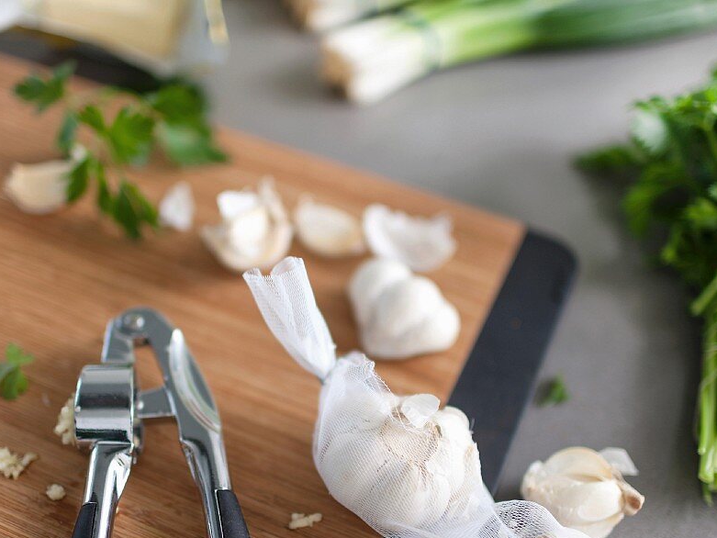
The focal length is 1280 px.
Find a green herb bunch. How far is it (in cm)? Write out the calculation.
Pixel: (123, 139)
Edge pixels: (14, 92), (224, 159)
Size in the image = sqrt((224 - 14)^2 + (159 - 92)^2) = 220 px
Physical size: about 9.5 cm
Depth = focal length * physical size / size in the image = 1280 * 9.5 / 220 = 55.3 cm
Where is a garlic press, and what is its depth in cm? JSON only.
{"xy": [108, 480], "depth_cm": 43.5}
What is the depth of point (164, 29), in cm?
60.5
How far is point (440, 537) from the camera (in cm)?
42.8
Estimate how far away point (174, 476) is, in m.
0.461
